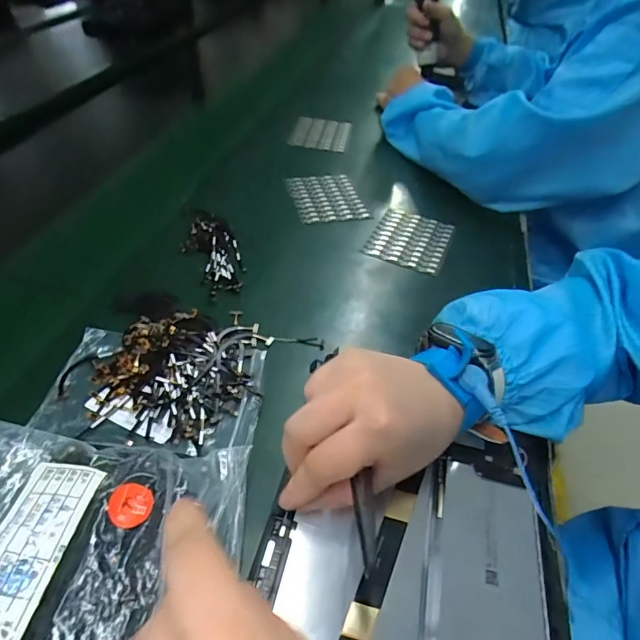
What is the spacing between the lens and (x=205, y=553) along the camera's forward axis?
14.0cm

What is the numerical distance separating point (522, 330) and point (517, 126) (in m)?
0.286

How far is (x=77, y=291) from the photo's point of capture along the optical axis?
1.341ft

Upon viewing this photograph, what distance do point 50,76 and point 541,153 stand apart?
5.101 feet

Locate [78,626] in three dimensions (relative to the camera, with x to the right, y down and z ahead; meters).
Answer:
(-0.116, 0.147, 0.215)

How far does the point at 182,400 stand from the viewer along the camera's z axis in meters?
0.319

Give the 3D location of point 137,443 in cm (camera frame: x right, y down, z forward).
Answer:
(-12.1, 8.2, 29.6)

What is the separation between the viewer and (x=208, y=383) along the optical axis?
33.2 cm

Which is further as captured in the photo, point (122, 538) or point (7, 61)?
point (7, 61)

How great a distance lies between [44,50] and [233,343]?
1463mm

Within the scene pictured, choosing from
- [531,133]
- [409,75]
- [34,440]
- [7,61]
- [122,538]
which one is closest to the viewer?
[122,538]

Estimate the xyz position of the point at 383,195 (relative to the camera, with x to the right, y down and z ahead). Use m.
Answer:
(0.093, -0.182, 0.654)

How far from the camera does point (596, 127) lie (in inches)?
17.38

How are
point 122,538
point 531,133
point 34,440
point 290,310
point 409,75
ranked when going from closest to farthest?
point 122,538, point 34,440, point 290,310, point 531,133, point 409,75

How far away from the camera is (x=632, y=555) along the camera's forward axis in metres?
0.354

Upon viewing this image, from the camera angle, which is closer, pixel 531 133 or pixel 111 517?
pixel 111 517

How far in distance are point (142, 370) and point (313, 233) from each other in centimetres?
24.1

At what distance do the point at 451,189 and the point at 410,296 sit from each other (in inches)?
8.16

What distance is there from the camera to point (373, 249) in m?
0.474

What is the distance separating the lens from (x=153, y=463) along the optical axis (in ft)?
0.927

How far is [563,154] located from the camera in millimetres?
468

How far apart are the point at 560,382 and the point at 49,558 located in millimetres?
299

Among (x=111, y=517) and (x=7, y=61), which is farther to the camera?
(x=7, y=61)
